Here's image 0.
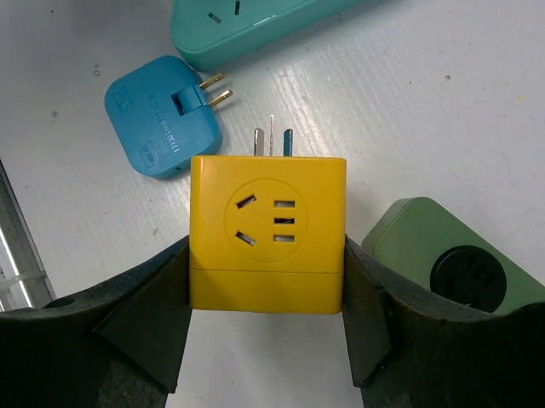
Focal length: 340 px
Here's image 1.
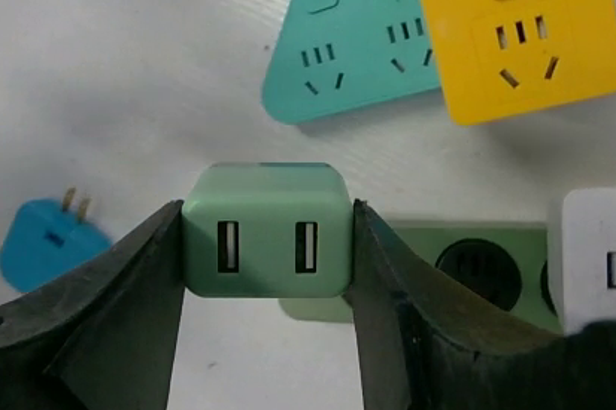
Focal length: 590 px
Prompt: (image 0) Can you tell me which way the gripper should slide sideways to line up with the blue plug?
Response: Left

